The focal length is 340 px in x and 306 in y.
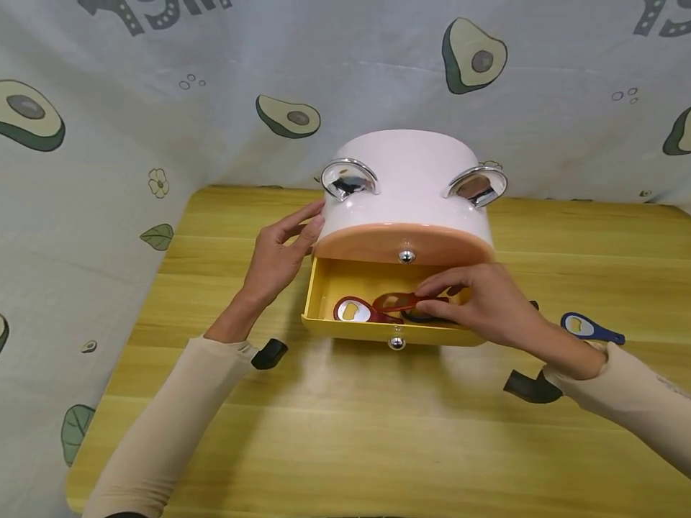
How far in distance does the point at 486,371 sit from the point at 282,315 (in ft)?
1.10

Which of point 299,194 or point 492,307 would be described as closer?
point 492,307

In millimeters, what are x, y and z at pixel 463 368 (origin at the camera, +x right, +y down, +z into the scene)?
(183, 188, 509)

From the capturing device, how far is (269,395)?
491 millimetres

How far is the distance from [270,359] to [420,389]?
0.23m

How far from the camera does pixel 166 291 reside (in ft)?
1.92

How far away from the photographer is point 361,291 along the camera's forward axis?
0.47m

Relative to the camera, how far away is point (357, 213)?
381mm

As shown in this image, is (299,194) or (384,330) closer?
(384,330)

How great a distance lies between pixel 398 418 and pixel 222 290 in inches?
13.88

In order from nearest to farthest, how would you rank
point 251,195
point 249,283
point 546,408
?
point 249,283
point 546,408
point 251,195

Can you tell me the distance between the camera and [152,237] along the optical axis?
0.60m

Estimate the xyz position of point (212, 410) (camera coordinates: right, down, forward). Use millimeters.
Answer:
(-140, 178, 363)

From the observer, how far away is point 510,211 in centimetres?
64.7

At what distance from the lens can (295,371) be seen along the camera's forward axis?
0.52 meters

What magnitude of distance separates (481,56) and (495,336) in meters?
0.38

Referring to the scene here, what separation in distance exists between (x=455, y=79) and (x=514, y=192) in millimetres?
297

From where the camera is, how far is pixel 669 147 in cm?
49.6

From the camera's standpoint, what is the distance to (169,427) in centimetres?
33.8

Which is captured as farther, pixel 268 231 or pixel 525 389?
pixel 268 231

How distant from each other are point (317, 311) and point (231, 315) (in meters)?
0.12

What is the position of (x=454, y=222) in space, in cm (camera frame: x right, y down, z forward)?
(12.3, -4.6, 37.2)

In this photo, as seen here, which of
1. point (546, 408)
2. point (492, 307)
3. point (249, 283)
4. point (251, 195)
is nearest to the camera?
point (492, 307)
